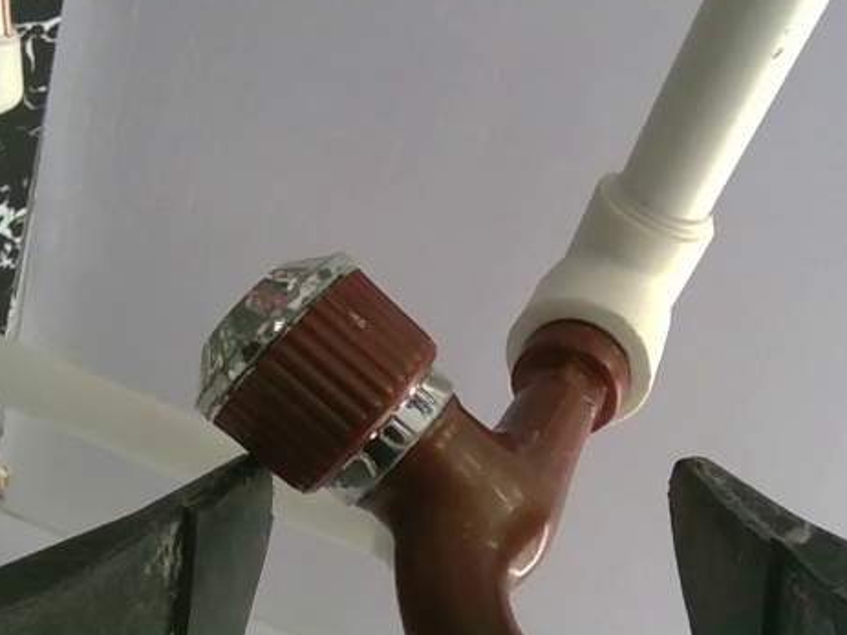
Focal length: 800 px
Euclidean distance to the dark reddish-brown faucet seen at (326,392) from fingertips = 1.3 in
